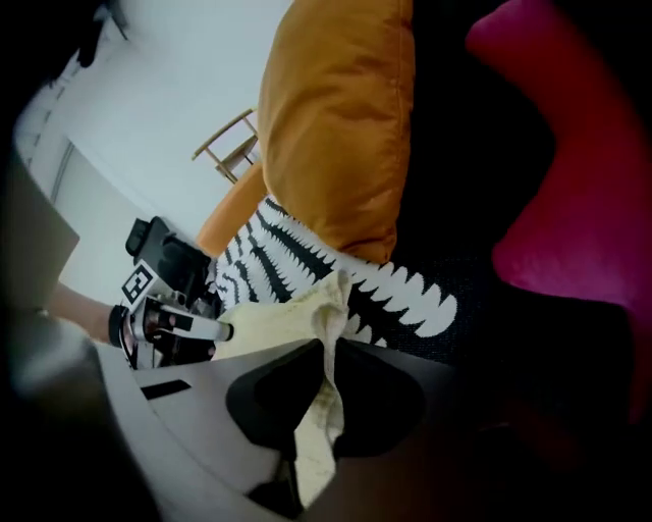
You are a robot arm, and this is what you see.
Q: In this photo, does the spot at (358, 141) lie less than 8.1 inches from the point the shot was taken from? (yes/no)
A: Yes.
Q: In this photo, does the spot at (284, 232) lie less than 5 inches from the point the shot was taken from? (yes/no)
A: No.
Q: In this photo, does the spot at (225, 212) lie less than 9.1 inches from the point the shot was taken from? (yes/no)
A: No.
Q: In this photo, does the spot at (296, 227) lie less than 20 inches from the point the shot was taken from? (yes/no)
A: Yes.
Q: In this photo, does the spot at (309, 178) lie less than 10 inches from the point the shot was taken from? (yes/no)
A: Yes.
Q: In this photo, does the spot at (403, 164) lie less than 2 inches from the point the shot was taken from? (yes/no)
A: No.
